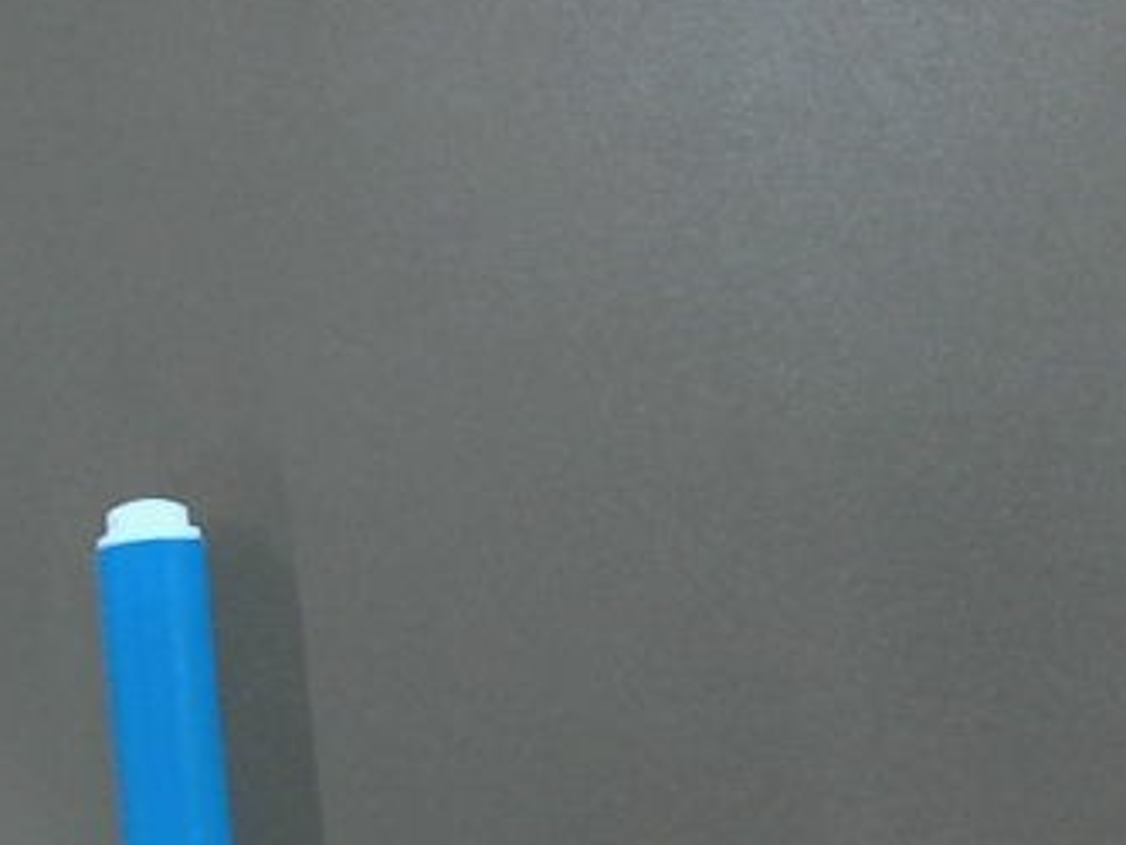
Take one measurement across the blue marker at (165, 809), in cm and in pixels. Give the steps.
True size ≈ 1.4 cm
Endpoints: (125, 813), (226, 804)
Apparent size = √((226 - 125)² + (813 - 804)²) = 101 px
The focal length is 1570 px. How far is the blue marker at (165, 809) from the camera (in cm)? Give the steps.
Depth = focal length × true size / apparent size = 1570 × 1.4 / 101 = 21.8 cm
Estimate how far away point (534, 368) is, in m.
0.237
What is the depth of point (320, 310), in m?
0.243
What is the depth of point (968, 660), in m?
0.219
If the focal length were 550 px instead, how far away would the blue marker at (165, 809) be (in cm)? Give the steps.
Depth = focal length × true size / apparent size = 550 × 1.4 / 101 = 7.6 cm
